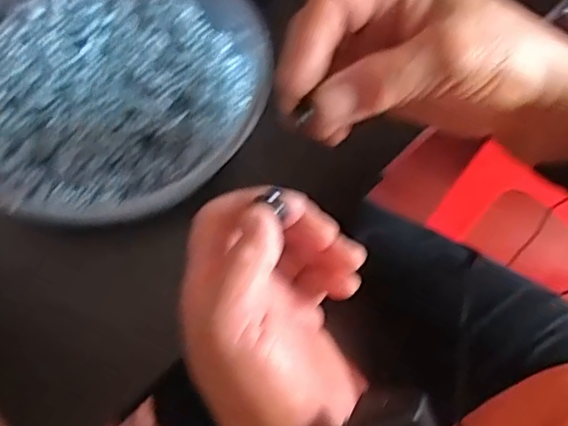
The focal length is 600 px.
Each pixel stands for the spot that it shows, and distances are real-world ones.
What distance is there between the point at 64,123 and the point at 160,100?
0.057 metres

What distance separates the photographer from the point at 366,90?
254 millimetres

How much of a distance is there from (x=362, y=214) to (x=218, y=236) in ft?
1.090

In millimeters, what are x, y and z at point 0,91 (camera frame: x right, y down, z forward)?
(-162, -68, 348)

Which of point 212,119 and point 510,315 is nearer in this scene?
point 212,119

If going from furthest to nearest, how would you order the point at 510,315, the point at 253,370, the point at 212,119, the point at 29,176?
the point at 510,315 > the point at 212,119 > the point at 29,176 > the point at 253,370

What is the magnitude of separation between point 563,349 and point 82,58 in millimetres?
410

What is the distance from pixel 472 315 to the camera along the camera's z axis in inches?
18.99

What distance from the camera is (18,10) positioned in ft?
1.206

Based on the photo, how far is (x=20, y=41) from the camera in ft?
1.188

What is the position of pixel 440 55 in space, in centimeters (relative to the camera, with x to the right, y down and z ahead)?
(6.3, -6.3, 24.9)

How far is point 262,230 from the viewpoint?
0.245m

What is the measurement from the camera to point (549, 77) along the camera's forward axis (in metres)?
0.270

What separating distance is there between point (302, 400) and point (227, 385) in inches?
1.21

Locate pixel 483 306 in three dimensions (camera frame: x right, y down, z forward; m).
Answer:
(0.166, 0.079, 0.492)

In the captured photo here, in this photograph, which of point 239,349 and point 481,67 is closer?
point 239,349

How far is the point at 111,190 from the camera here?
324mm

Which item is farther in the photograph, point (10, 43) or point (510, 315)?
point (510, 315)

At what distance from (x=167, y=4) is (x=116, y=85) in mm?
66

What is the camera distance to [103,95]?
36.1 cm

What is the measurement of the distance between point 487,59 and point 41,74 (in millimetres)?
249

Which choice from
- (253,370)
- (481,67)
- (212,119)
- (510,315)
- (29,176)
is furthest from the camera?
(510,315)

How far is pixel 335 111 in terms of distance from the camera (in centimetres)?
25.7
